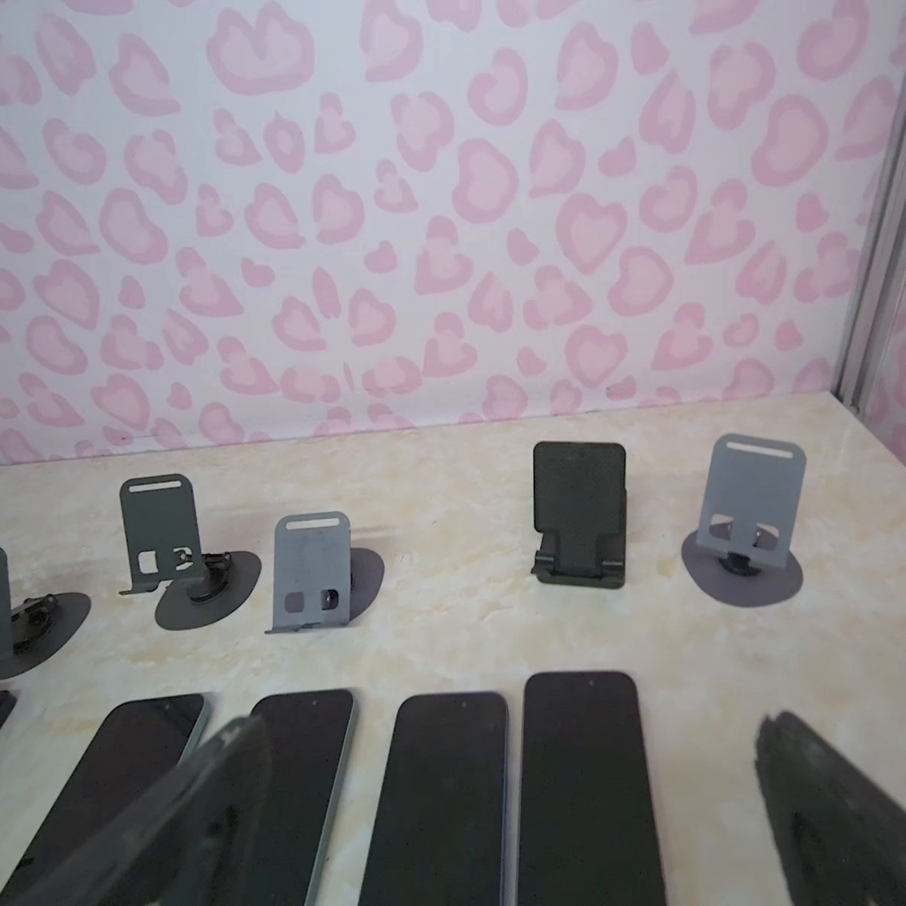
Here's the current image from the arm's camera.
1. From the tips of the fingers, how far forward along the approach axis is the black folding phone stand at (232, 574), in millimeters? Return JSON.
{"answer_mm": 301}
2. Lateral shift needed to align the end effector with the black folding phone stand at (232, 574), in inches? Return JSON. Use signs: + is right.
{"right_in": -9.5}
